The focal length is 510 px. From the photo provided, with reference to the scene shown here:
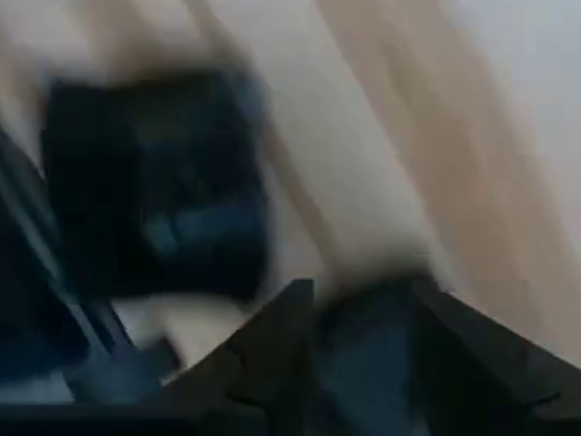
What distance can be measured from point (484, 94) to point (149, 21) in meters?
0.131

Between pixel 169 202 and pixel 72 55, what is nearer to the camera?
pixel 169 202

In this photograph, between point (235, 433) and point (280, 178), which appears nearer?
point (235, 433)

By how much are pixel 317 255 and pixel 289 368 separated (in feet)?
0.426

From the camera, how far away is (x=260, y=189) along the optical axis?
0.646 feet

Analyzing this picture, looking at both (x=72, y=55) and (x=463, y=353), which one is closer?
(x=463, y=353)

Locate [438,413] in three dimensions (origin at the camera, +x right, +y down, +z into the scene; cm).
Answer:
(2.6, 3.4, 8.7)

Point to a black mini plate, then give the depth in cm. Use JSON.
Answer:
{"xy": [358, 344], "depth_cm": 18.8}

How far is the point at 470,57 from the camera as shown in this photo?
171 millimetres

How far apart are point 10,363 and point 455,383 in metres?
0.220

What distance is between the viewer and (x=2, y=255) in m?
0.232

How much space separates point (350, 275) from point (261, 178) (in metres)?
0.051

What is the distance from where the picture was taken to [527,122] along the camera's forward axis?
16.9 cm

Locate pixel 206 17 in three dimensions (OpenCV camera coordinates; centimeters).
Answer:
(-3.2, -7.7, 19.6)

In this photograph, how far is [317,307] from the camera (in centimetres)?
19.9

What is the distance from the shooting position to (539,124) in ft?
0.551

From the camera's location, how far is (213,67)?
197 mm

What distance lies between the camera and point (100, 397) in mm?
227
